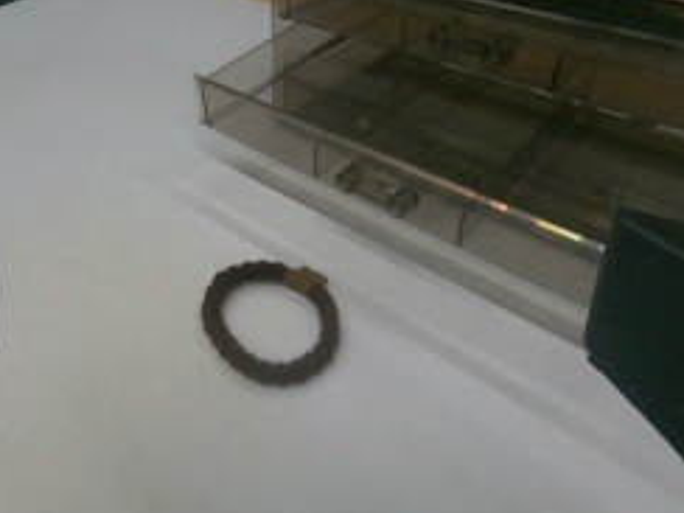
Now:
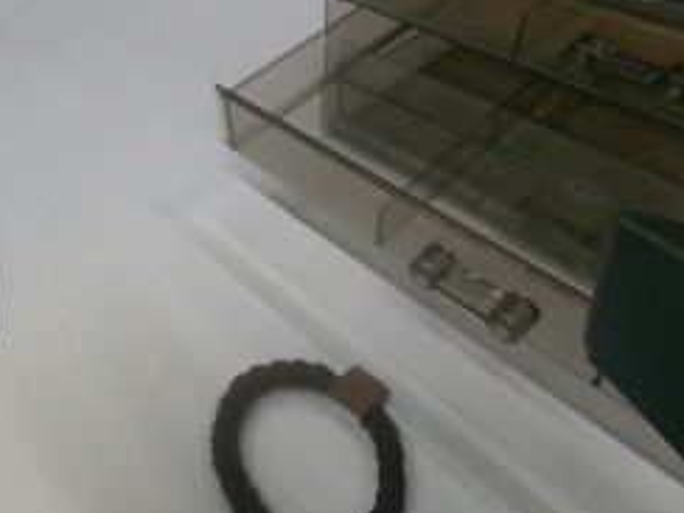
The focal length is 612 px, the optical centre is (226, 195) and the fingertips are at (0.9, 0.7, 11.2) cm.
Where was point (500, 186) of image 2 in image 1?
[403, 142]
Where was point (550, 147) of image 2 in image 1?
[432, 111]
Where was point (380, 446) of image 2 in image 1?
[321, 309]
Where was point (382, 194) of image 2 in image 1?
[317, 136]
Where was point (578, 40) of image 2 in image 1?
[437, 29]
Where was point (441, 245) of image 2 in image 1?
[357, 164]
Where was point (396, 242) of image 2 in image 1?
[327, 173]
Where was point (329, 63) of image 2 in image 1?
[276, 65]
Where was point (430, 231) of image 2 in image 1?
[348, 154]
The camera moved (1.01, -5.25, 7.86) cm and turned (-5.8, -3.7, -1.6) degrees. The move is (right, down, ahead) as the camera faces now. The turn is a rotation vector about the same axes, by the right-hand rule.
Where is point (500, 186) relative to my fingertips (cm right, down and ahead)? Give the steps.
Same point in image 1: (403, 142)
Lens distortion: small
Corrected for the turn = (403, 142) rotated by (5.8, 3.7, 1.6) degrees = (452, 83)
Parallax in y = 83 − 186 = -103 px
Pixels from centre = 83 − 195 = -112 px
Depth = (focal length × move down − pixels from centre × move ahead) ÷ parallax = (612 × (-5.25) − (-112) × 7.86) ÷ (-103) = (-3213 − (-880.32)) ÷ (-103) = -2332.68 ÷ (-103) = 22.6 cm
Right of the camera = (x − centre x) × depth ÷ focal length = (500 − 226) × 22.6 ÷ 612 = 10.1 cm
Down from the camera = (y − centre y) × depth ÷ focal length = (186 − 195) × 22.6 ÷ 612 = -0.3 cm
From the fingertips = (right, down, depth) − fingertips = (10.1, -0.3, 22.6) − (0.9, 0.7, 11.2) = (9.2, -1.0, 11.4) cm
If I closed now, would that point be between the fingertips? no
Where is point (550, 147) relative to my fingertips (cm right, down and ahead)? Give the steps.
Same point in image 1: (432, 111)
Lens distortion: small
Corrected for the turn = (432, 111) rotated by (5.8, 3.7, 1.6) degrees = (485, 51)
Parallax in y = 51 − 147 = -96 px
Pixels from centre = 51 − 195 = -144 px
Depth = (focal length × move down − pixels from centre × move ahead) ÷ parallax = (612 × (-5.25) − (-144) × 7.86) ÷ (-96) = (-3213 − (-1131.84)) ÷ (-96) = -2081.16 ÷ (-96) = 21.7 cm
Right of the camera = (x − centre x) × depth ÷ focal length = (550 − 226) × 21.7 ÷ 612 = 11.5 cm
Down from the camera = (y − centre y) × depth ÷ focal length = (147 − 195) × 21.7 ÷ 612 = -1.7 cm
From the fingertips = (right, down, depth) − fingertips = (11.5, -1.7, 21.7) − (0.9, 0.7, 11.2) = (10.6, -2.4, 10.5) cm
If I closed now, would that point be between the fingertips? no
